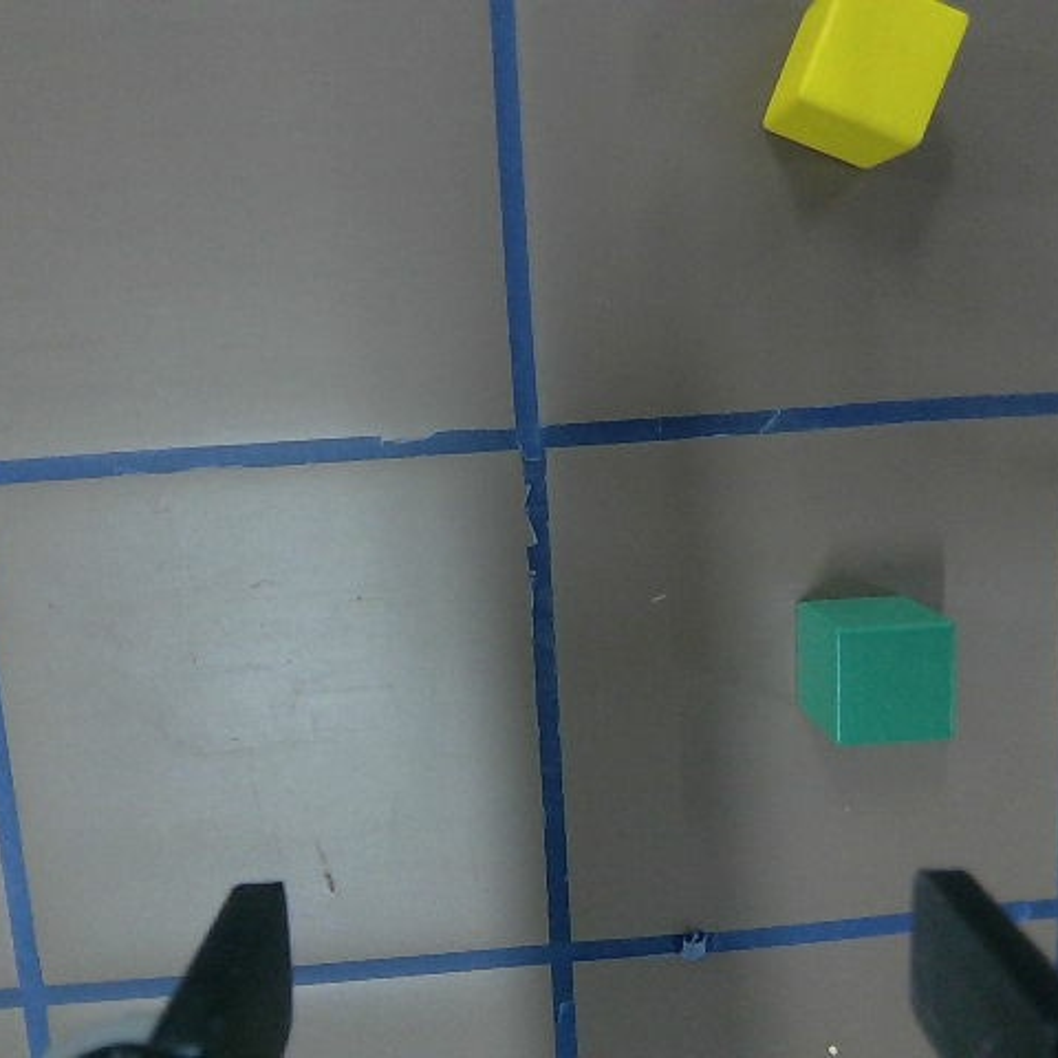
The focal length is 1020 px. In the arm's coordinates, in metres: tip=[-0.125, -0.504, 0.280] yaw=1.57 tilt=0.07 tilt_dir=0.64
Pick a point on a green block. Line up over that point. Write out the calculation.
Green block: pixel (876, 660)
Going straight down, the gripper lands at: (515, 561)
Error right in the image ≈ 0.141 m
Error up in the image ≈ -0.035 m
Image right, in the arm's axes = (cos(yaw), sin(yaw)) = (cos(1.57), sin(1.57)) = (0.001, 1.000)
Image up, in the arm's axes = (-sin(yaw), cos(yaw)) = (-1.000, 0.001)
Move = error right * image right + error up * image up = 0.141 * (0.001, 1.000) + (-0.035) * (-1.000, 0.001) = (0.035, 0.141) m
New position = tip + move = (-0.125, -0.504) + (0.035, 0.141) = (-0.090, -0.363) m
Length of the move = sqrt(0.035^2 + 0.141^2) = 0.145 m
Lined up before moving (within 0.02 m)? 0.145 >= 0.02, so no
